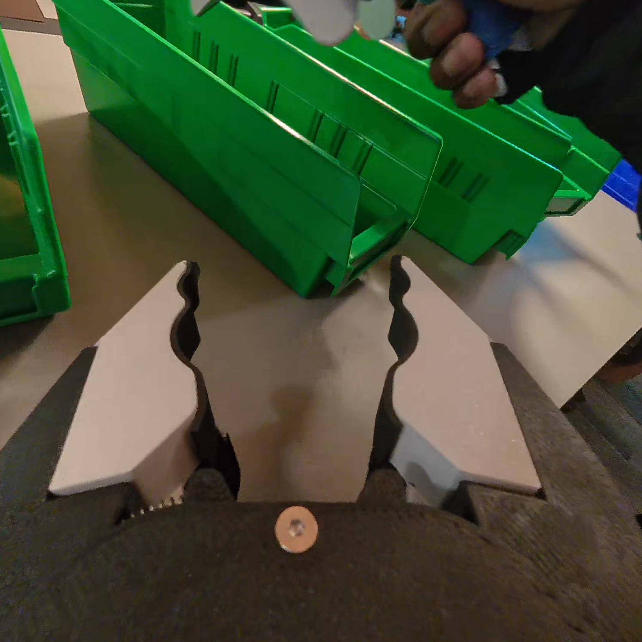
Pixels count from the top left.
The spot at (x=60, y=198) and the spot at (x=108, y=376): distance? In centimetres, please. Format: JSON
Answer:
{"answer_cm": 21.2}
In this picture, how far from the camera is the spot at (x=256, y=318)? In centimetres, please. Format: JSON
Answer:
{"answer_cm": 21.8}
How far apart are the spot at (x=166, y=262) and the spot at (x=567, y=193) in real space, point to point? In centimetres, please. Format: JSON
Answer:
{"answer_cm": 37.1}
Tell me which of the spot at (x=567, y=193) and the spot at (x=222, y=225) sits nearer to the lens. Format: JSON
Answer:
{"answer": "spot at (x=222, y=225)"}
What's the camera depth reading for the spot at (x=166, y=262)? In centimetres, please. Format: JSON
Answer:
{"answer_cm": 21.8}
